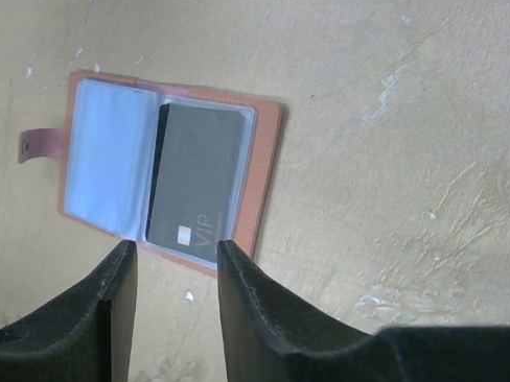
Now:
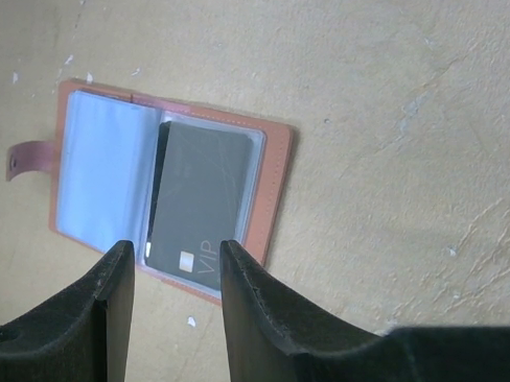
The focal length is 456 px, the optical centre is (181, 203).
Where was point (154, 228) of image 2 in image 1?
[154, 204]
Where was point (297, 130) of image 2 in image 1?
[286, 107]
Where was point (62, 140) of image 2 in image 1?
[70, 127]
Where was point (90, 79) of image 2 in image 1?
[97, 69]
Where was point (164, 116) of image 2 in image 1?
[164, 98]
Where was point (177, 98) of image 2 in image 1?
[176, 82]
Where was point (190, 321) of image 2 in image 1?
[188, 296]
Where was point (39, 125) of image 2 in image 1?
[50, 115]
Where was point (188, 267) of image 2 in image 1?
[186, 241]
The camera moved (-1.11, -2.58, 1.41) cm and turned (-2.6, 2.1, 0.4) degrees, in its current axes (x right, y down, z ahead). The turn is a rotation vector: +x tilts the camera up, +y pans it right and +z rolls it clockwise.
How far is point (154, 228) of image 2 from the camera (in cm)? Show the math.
Same point in image 1: (154, 204)
Lens distortion: small
Without the rotation = (154, 204) rotated by (2.6, -2.1, -0.4) degrees = (137, 184)
Disparity in y = 184 - 228 = -44 px
Pixels from centre = 184 - 203 = -19 px
Depth = (focal length · move down - pixels from centre · move ahead) / disparity = (456 · (-2.58) - (-19) · 1.41) / (-44) = (-1176.48 - (-26.79)) / (-44) = -1149.69 / (-44) = 26.1 cm
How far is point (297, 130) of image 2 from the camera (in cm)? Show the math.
Same point in image 1: (286, 107)
Lens distortion: small
Without the rotation = (286, 107) rotated by (2.6, -2.1, -0.4) degrees = (269, 85)
Disparity in y = 85 - 130 = -45 px
Pixels from centre = 85 - 203 = -118 px
Depth = (focal length · move down - pixels from centre · move ahead) / disparity = (456 · (-2.58) - (-118) · 1.41) / (-45) = (-1176.48 - (-166.38)) / (-45) = -1010.1 / (-45) = 22.4 cm
